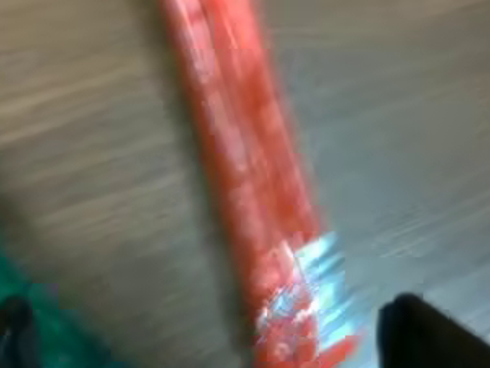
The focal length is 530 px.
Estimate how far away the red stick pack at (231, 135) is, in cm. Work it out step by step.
Actual span ≈ 2.7 cm
Edge pixels: (200, 145), (287, 120)
Apparent span = √((287 − 200)² + (145 − 120)²) = 91 px
Distance from the camera = focal length × actual span ÷ apparent span = 530 × 2.7 ÷ 91 = 15.7 cm
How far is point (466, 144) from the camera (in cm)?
20.3
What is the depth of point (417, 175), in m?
0.190
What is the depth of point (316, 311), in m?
0.155
